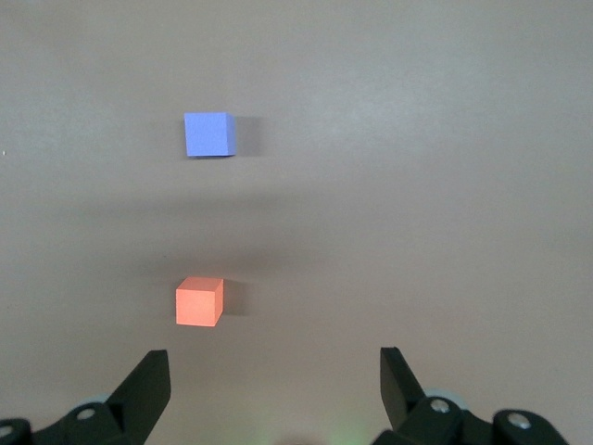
What's the image-vertical offset of the blue block at pixel (208, 130) from the gripper's line in the wrist camera? Answer: up: 15.2 cm
do i go right to grab the blue block at pixel (208, 130)? Yes or no? Answer: no
Left/right offset of the orange block at pixel (198, 296) with respect to the end effector? Answer: left: 14.3 cm
